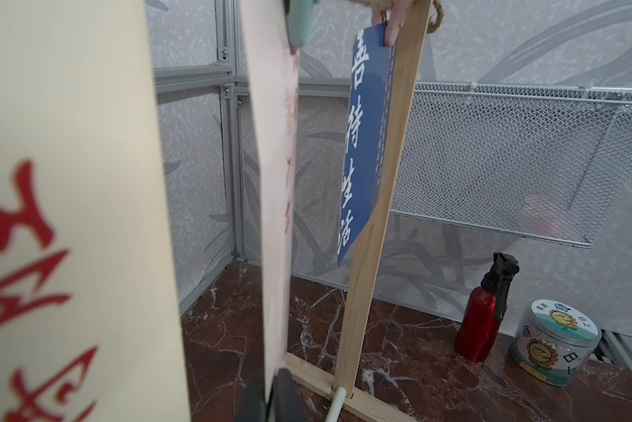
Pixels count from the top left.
Q1. Does the red bottle @ 487,302 fit in 3 centimeters of space side to side? (Y/N)
A1. N

